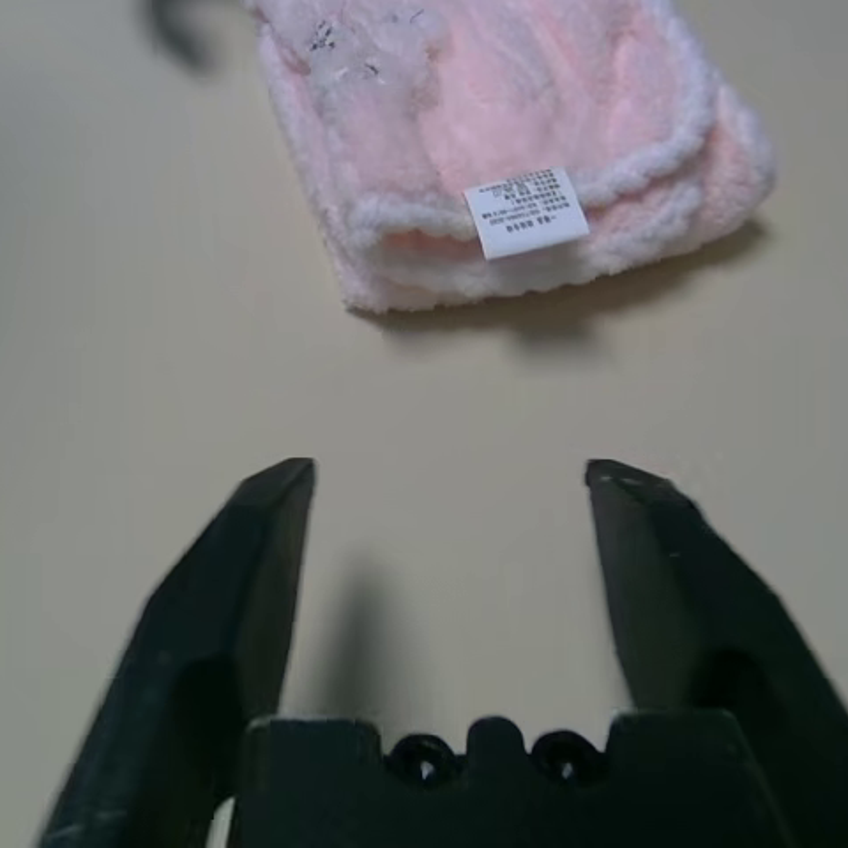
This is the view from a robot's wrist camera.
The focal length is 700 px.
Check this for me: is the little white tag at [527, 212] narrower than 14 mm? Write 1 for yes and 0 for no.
0
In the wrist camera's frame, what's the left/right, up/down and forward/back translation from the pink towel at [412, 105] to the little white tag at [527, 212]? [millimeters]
right 28 mm; down 38 mm; back 23 mm
